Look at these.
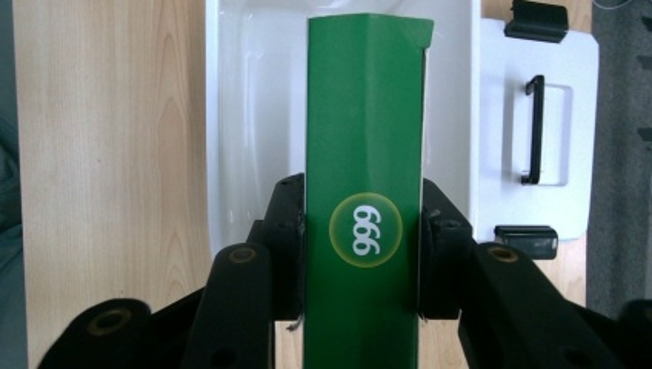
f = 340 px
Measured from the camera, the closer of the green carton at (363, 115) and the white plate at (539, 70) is the green carton.
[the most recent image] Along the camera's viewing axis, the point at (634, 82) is 126.3 cm out.
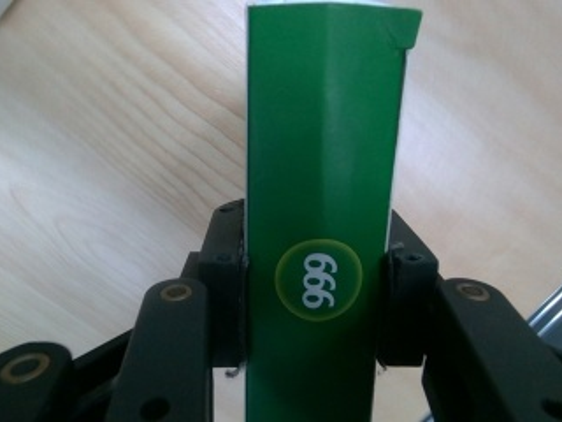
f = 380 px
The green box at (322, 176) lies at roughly 7.5 cm from the camera.
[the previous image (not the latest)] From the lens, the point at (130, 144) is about 30.7 cm away.
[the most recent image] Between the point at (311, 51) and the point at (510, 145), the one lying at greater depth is the point at (510, 145).
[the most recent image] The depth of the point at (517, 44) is 21.5 cm.
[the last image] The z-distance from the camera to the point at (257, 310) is 8.2 cm.
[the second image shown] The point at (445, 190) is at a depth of 23.3 cm.
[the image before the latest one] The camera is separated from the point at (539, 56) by 34.9 cm.
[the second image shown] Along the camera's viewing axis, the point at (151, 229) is 22.5 cm out.
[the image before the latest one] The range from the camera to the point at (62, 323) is 30.3 cm.
